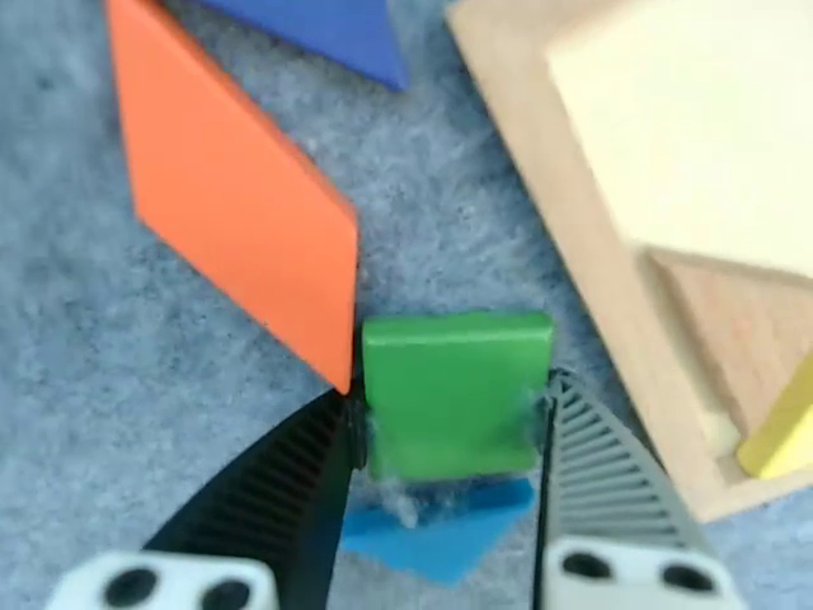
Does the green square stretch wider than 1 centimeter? yes
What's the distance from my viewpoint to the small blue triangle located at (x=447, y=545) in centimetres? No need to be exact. 13 centimeters
